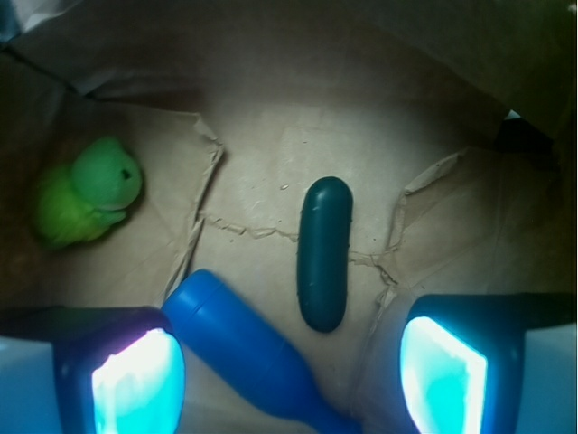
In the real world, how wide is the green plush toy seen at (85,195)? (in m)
About 0.038 m.

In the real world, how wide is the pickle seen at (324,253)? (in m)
About 0.024 m.

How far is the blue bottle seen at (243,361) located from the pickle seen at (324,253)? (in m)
About 0.060 m.

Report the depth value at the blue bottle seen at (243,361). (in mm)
About 130 mm.

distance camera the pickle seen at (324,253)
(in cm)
About 13.7 cm.

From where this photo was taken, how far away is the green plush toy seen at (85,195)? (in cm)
About 14.3 cm.

